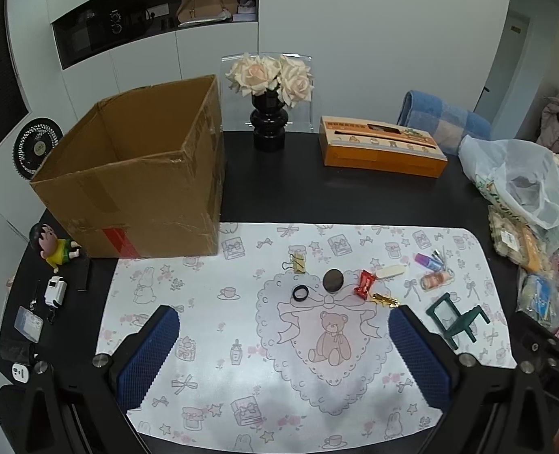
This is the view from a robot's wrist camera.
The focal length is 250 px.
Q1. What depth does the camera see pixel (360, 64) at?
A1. Approx. 42.8 inches.

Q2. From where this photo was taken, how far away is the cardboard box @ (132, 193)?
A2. Approx. 11.3 inches.

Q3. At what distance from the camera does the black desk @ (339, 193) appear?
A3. Approx. 20.8 inches.

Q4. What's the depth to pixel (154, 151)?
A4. Approx. 21.0 inches.

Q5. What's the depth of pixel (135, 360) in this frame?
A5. Approx. 2.8 inches.

